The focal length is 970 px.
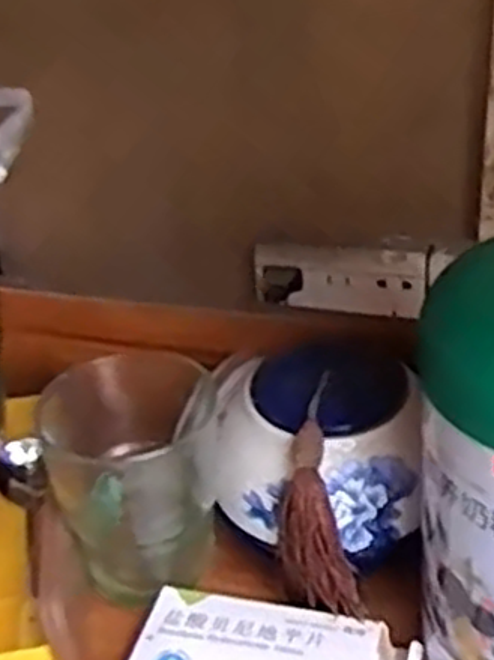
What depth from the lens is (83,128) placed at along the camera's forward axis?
27.42 inches

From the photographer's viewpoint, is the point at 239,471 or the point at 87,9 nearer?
the point at 239,471

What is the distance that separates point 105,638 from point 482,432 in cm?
23.3

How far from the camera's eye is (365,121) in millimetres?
624

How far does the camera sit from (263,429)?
47.9cm

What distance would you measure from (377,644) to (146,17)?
432mm

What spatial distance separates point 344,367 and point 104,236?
290 millimetres

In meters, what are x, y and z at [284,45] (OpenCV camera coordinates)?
(0.025, -0.188, 0.634)

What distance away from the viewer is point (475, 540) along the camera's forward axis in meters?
0.379

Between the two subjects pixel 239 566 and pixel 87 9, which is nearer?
pixel 239 566

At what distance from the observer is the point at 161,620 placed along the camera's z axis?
0.465 meters

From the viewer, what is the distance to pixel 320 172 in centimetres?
64.4

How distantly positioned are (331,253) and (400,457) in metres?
0.217

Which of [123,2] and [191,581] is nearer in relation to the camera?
[191,581]

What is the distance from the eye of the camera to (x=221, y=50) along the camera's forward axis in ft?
2.135

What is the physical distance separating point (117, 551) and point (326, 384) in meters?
0.135

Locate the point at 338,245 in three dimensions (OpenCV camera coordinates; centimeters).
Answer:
(6.2, -5.7, 65.1)

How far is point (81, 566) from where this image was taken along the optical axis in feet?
1.654

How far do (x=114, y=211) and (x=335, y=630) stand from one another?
0.369 m

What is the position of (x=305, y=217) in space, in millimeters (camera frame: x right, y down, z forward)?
(40, -76, 652)

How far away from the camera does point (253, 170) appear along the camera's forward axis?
0.660 meters
